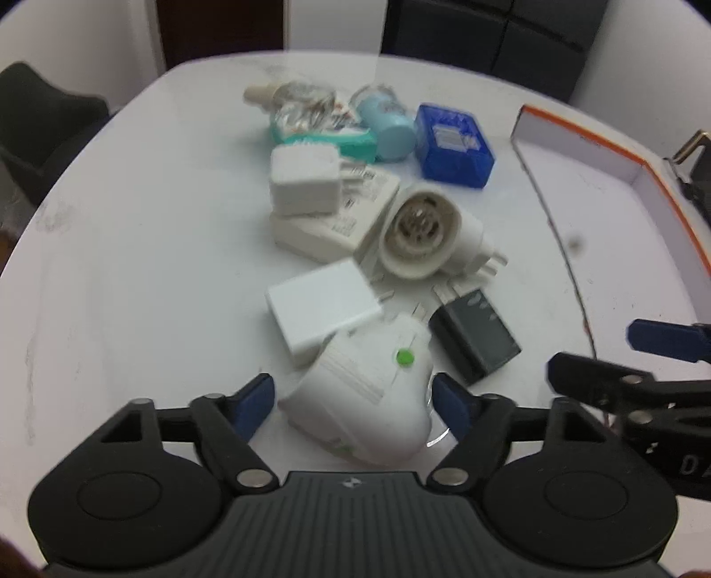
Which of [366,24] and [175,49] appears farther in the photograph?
[175,49]

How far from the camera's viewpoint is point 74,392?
14.5 cm

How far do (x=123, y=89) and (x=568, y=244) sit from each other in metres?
2.313

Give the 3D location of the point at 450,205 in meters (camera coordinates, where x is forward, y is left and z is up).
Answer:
(0.162, -0.049, 0.051)

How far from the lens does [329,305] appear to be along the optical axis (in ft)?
0.534

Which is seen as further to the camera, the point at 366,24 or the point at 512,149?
the point at 366,24

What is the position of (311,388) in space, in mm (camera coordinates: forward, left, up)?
(115, 15, -30)

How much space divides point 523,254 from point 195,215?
248 millimetres

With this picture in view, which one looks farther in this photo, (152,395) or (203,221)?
(203,221)

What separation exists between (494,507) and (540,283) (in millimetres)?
209

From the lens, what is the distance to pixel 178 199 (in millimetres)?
227

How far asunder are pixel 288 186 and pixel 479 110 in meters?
0.328

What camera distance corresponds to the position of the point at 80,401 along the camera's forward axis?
5.61 inches

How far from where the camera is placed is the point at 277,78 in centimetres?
35.2

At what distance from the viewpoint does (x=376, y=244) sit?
210mm

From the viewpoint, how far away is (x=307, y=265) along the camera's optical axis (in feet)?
0.670

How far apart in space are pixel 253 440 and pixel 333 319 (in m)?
0.073

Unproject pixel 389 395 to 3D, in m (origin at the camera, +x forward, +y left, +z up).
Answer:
(0.121, -0.013, -0.034)

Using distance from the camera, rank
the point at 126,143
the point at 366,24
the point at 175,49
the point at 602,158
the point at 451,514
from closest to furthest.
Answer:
the point at 451,514 < the point at 126,143 < the point at 602,158 < the point at 366,24 < the point at 175,49

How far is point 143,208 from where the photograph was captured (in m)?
0.220

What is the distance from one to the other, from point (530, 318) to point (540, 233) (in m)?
0.090

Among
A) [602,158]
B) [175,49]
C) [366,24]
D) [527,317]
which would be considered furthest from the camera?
[175,49]

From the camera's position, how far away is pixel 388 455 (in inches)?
4.80
